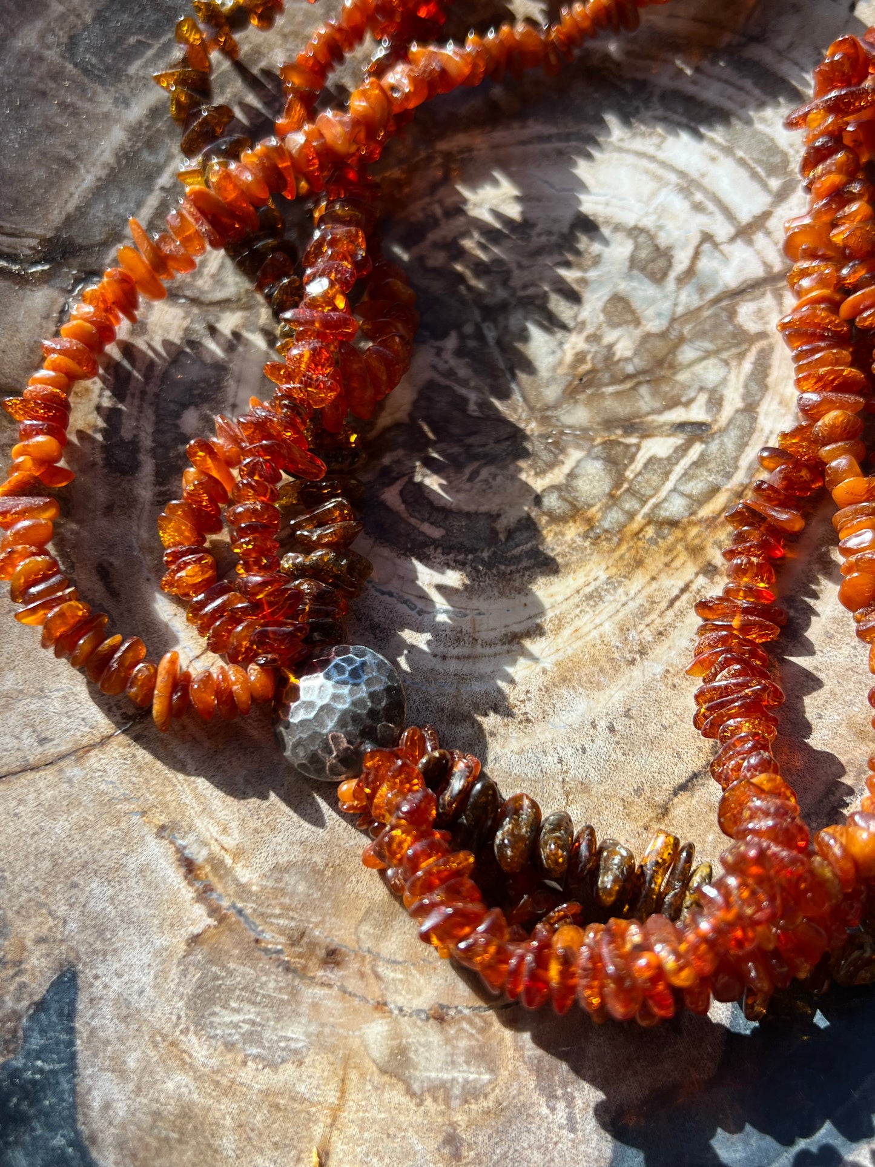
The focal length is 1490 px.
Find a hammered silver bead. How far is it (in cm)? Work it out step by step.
Position in the image: (340, 712)
Opposite edges: (293, 768), (384, 657)
Size in pixels = √((384 − 293)² + (768 − 657)²) = 144 px
Actual size ≈ 1.7 cm
Depth = focal length × actual size / size in pixels = 1490 × 1.7 / 144 = 17.6 cm
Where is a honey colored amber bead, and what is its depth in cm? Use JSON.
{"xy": [165, 690], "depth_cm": 17.8}
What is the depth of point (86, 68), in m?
0.208
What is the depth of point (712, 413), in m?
0.196
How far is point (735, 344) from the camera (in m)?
0.198
